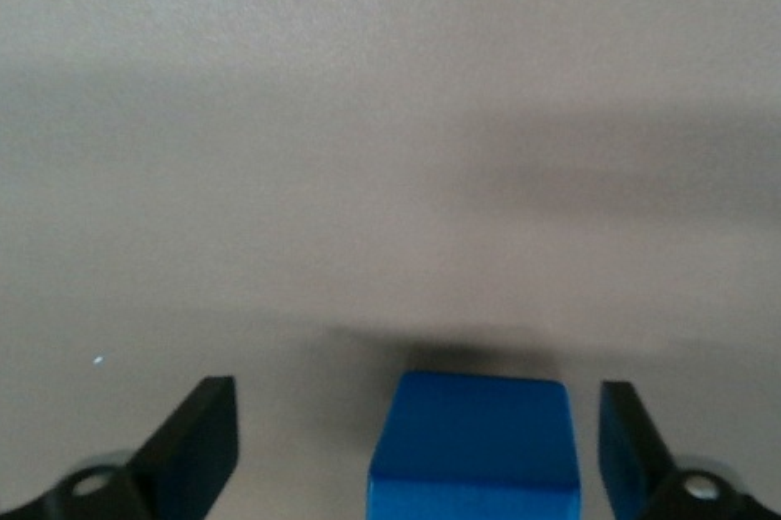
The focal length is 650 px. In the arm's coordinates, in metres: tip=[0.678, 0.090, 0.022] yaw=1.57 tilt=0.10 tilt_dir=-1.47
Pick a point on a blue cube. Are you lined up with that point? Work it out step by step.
Blue cube: pixel (472, 462)
Spot straight below the gripper: (428, 389)
Offset right in the image ~ 0.013 m
Offset up in the image ~ -0.007 m
Image right, in the arm's axes = (cos(yaw), sin(yaw)) = (cos(1.57), sin(1.57)) = (0.001, 1.000)
Image up, in the arm's axes = (-sin(yaw), cos(yaw)) = (-1.000, 0.001)
Move = offset right * image right + offset up * image up = 0.013 * (0.001, 1.000) + (-0.007) * (-1.000, 0.001) = (0.007, 0.013) m
Target = tip + move = (0.678, 0.090) + (0.007, 0.013) = (0.685, 0.103) m
Distance to move = sqrt(0.007**2 + 0.013**2) = 0.015 m
Lined up (within 0.02 m)? 0.015 < 0.02, so yes
